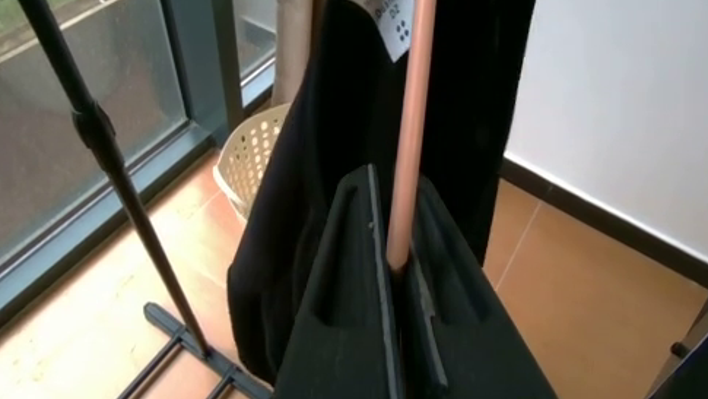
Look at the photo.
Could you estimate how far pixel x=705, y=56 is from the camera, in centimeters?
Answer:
Around 105.1 cm.
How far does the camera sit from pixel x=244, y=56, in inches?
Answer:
Depth: 61.5 in.
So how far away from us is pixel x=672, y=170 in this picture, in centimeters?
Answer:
The depth is 126.3 cm.
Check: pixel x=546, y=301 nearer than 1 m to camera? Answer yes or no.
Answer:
No
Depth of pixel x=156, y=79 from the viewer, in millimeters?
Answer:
1329 mm, roughly.
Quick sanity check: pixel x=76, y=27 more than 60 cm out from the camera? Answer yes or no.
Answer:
Yes
